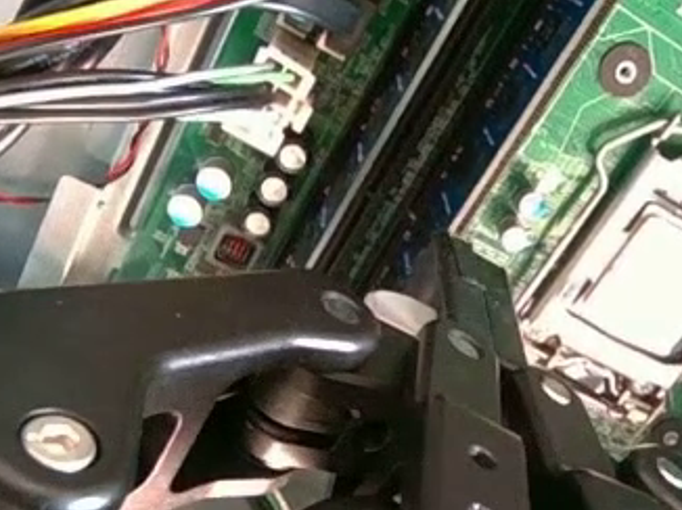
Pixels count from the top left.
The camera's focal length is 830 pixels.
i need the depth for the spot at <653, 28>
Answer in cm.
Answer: 18.2 centimetres
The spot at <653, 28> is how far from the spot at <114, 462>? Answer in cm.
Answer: 15.6 centimetres
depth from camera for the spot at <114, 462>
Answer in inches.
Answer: 2.9 inches
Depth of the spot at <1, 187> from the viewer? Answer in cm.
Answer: 21.4 centimetres
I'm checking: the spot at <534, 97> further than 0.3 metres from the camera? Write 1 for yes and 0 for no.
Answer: 0
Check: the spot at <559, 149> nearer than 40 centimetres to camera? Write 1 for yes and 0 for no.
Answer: 1
